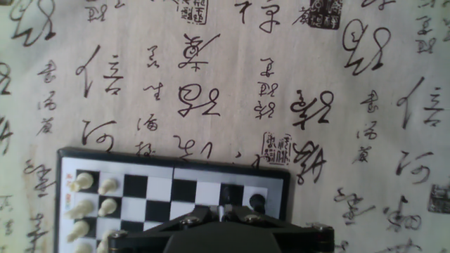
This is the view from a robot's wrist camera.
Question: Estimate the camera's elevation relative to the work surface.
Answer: 305 millimetres

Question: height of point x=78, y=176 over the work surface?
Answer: 17 millimetres

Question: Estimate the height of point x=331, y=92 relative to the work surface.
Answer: 0 millimetres

